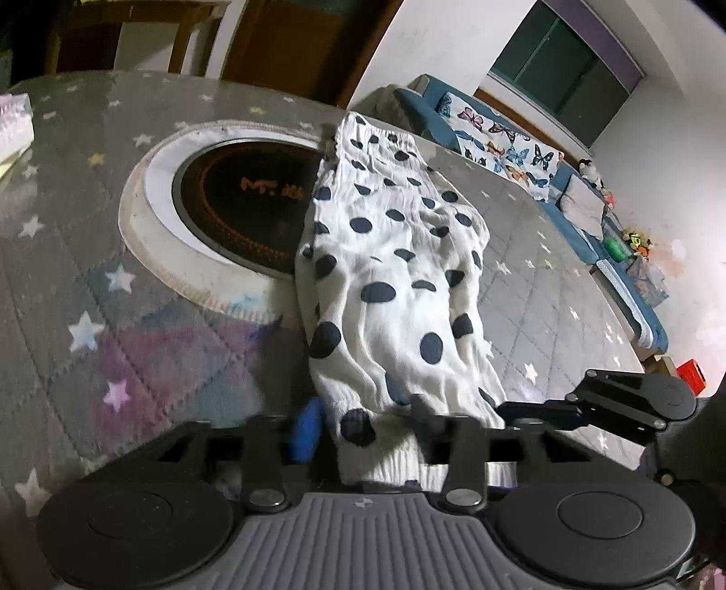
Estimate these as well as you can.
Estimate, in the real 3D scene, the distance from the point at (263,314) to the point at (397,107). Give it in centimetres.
Roughly 192.4 cm
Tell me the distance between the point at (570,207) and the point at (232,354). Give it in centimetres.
Roughly 317.9 cm
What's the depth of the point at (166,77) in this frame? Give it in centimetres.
Roughly 38.4 cm
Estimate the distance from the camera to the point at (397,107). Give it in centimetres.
Roughly 167.5 cm
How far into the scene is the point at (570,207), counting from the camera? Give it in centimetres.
Roughly 250.3 cm
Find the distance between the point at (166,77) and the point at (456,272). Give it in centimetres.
Roughly 56.9 cm
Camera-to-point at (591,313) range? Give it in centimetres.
Roughly 47.1 cm
